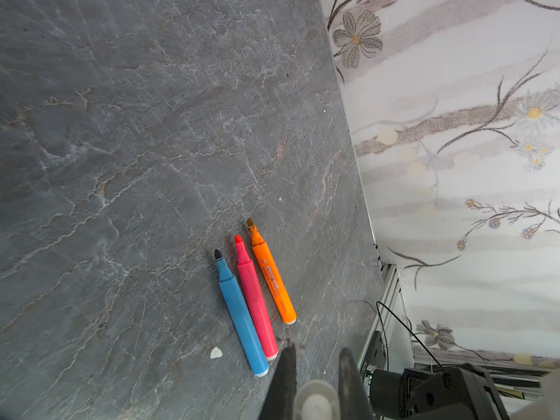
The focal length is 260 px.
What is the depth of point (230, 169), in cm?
25.2
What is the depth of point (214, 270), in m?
0.224
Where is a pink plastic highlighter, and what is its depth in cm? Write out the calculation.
Position in the image: (246, 267)
Opposite edges: (236, 235), (272, 360)
Apparent size = √((272 - 236)² + (360 - 235)²) = 130 px
Physical size ≈ 11.8 cm
Depth = focal length × physical size / apparent size = 260 × 11.8 / 130 = 23.6 cm
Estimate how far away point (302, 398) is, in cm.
7.5
